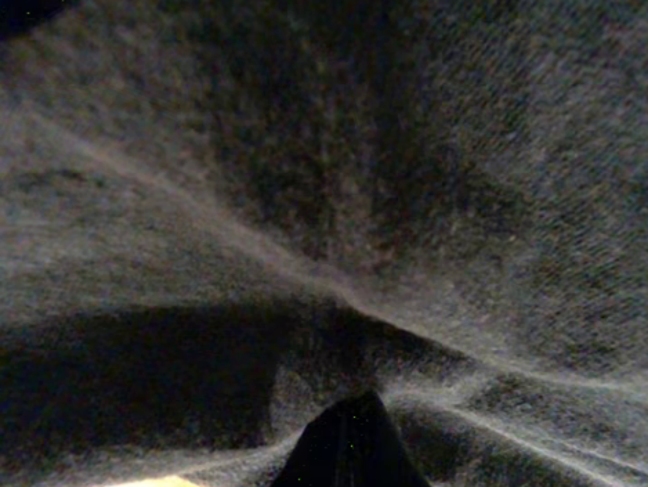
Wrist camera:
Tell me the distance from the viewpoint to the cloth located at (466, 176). 0.061 m
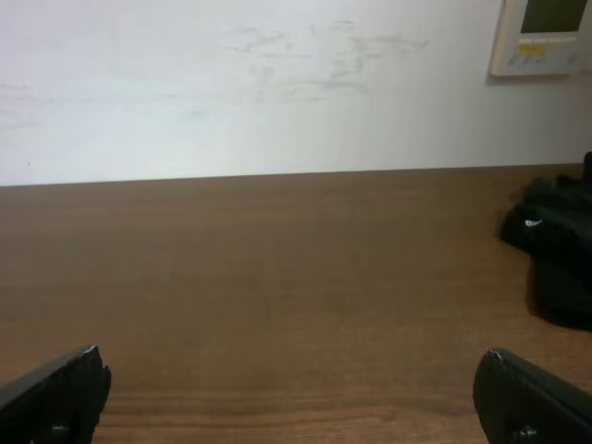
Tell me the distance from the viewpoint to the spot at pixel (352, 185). 0.587 m
